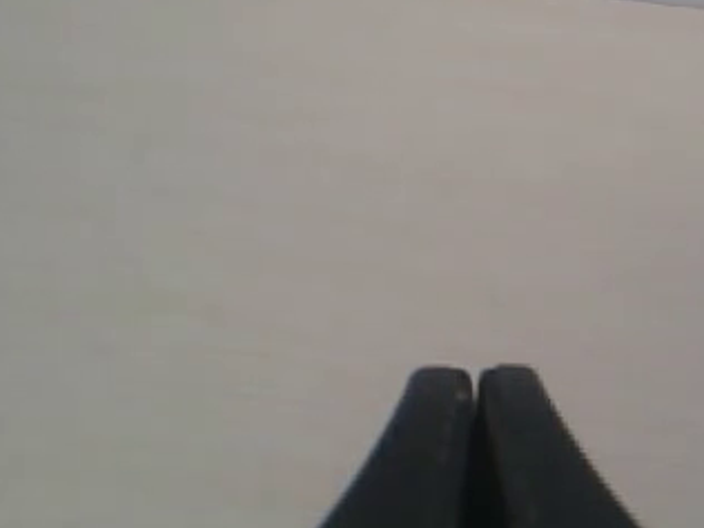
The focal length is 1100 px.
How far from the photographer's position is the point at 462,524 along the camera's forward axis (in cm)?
9.3

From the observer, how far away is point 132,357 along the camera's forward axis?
0.403 m

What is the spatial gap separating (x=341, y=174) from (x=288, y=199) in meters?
0.030

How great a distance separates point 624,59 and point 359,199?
20.9 cm

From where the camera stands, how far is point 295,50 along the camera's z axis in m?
0.590

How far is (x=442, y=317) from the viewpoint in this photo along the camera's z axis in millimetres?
424

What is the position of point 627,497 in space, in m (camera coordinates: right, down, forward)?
(0.089, 0.075, 0.360)

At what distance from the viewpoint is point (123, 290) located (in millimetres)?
431

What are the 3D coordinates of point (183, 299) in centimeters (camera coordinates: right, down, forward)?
(-6.3, 1.3, 42.7)

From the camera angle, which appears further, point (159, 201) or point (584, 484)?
point (159, 201)

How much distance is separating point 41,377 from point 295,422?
88mm

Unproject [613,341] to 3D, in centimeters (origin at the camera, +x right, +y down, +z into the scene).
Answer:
(9.9, 3.0, 41.6)

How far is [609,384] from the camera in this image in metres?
0.399

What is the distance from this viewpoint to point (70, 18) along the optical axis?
60.6cm

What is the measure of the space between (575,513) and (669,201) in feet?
1.397

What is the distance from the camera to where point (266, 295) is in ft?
1.414

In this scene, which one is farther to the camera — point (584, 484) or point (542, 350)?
point (542, 350)

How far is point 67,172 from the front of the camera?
490 mm

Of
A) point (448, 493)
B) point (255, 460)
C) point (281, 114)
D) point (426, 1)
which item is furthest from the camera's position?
point (426, 1)

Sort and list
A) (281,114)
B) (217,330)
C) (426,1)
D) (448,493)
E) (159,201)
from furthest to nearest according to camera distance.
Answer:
(426,1) → (281,114) → (159,201) → (217,330) → (448,493)

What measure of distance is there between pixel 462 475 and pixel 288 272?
34.9cm

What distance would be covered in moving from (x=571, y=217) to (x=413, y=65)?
150 millimetres
